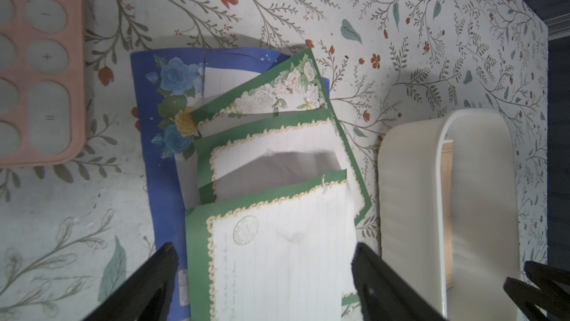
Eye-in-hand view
Prompt: How far forward until the jaws are level with the pink calculator?
Response: 5.0 cm.

Prompt: Shift the hand to face the pink calculator: how much over and up or down?
Response: Left: 11.9 cm and up: 7.8 cm.

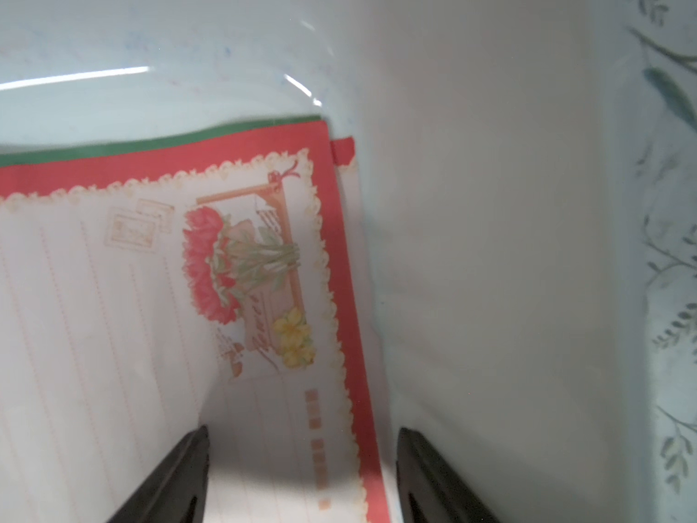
Prompt: How far forward until the jaws are level with the stationery paper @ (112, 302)?
Response: 1.1 cm.

Prompt: Shift the hand to face the stationery paper: how much over and up or down?
Response: Left: 5.5 cm and up: 4.2 cm.

